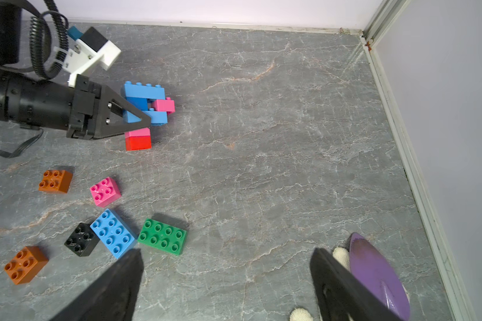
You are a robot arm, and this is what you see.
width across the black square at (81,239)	3.7 cm
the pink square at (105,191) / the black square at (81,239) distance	6.7 cm
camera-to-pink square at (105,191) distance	30.3 cm
